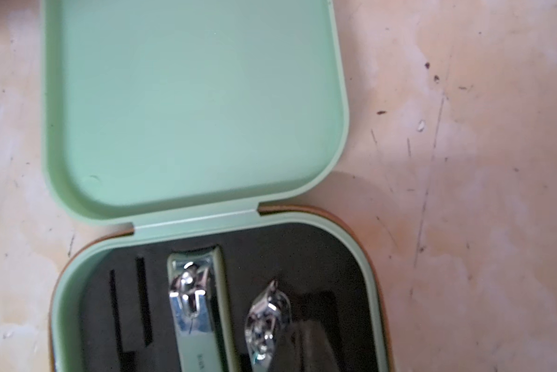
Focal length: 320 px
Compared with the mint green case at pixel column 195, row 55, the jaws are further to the right in the image.
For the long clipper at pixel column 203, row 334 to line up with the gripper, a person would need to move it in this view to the right.
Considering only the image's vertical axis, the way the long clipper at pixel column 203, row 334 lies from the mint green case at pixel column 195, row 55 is down.
